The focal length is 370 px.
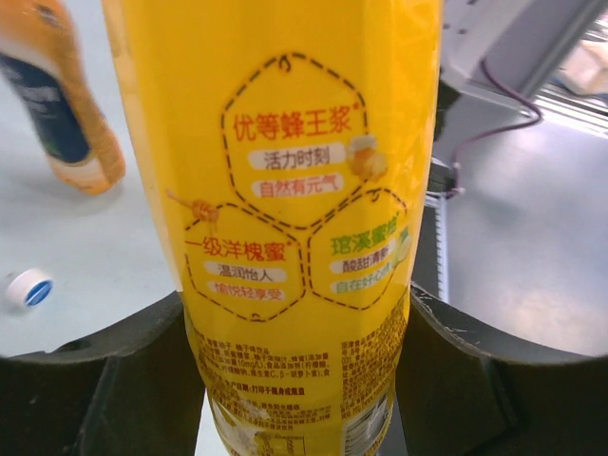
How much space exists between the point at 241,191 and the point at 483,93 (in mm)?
755

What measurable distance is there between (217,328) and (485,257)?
43.5 centimetres

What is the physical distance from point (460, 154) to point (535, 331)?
0.277m

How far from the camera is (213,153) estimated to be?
0.198ft

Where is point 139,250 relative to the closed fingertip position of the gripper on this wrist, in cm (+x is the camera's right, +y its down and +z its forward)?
(-16.2, 0.1, 21.0)

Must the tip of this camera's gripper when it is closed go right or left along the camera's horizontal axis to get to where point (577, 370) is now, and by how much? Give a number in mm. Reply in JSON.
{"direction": "right", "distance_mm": 36}

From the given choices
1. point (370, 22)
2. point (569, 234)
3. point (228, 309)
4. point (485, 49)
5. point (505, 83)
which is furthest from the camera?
point (505, 83)

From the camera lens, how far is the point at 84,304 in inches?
12.57

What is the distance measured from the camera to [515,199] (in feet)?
1.721

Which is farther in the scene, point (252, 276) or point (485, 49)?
point (485, 49)

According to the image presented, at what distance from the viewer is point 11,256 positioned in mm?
330

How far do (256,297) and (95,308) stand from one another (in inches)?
12.08

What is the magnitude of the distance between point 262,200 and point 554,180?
2.120 ft

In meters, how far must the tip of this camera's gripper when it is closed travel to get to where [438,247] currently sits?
0.327

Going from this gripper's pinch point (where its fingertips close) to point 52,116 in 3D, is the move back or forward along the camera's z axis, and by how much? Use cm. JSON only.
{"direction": "forward", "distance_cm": 14.6}

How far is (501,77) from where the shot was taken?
0.689 metres

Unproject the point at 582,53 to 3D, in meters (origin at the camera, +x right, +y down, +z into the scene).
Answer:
(0.555, -0.357, 0.741)

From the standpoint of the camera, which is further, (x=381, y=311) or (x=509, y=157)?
(x=509, y=157)

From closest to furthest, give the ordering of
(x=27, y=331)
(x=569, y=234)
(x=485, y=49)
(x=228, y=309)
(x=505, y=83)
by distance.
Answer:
(x=228, y=309), (x=27, y=331), (x=485, y=49), (x=569, y=234), (x=505, y=83)

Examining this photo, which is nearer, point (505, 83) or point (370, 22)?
point (370, 22)

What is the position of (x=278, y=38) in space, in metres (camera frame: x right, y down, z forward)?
(-0.004, -0.027, 0.052)

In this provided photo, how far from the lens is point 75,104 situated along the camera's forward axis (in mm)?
296

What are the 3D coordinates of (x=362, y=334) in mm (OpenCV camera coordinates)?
(12, 23, 81)

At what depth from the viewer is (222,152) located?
0.060 metres

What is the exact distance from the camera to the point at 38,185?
0.378 metres

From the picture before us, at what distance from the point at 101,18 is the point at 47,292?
478mm

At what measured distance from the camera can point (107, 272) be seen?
340mm
